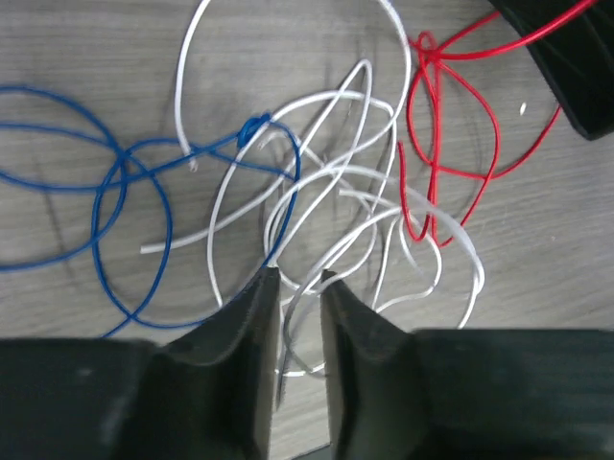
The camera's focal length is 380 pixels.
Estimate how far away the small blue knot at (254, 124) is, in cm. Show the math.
Physical size ≈ 1.6 cm
Opposite edges: (237, 142), (266, 113)
Size in pixels = √((266 - 237)² + (142 - 113)²) = 41 px
Distance = focal length × physical size / size in pixels = 380 × 1.6 / 41 = 14.8 cm
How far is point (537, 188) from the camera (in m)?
0.221
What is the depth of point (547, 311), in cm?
27.2
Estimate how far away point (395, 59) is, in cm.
15.7
